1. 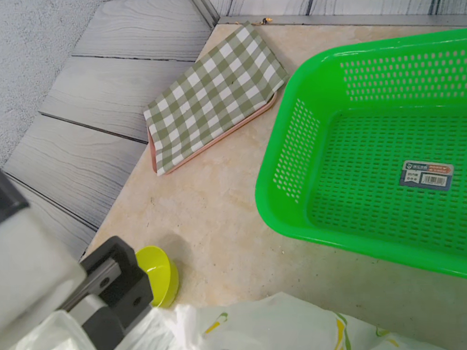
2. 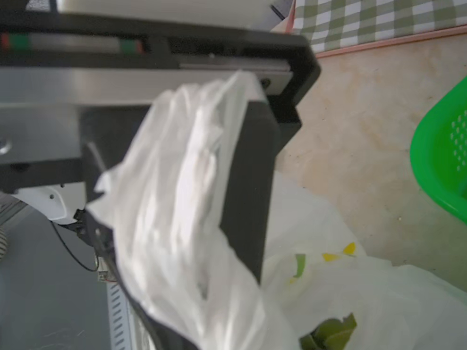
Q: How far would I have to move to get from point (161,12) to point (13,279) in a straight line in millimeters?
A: 786
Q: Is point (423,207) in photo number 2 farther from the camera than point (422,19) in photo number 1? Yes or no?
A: no
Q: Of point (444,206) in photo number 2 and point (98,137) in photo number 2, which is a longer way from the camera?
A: point (444,206) in photo number 2
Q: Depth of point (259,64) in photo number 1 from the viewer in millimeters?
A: 638
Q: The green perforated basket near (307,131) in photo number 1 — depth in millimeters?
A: 492
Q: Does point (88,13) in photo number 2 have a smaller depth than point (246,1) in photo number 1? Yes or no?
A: yes
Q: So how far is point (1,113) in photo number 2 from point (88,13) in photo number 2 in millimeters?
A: 30
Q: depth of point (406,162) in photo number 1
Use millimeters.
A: 436
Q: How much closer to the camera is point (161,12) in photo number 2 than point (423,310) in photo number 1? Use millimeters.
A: 291
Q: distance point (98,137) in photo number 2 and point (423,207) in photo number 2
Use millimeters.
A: 381
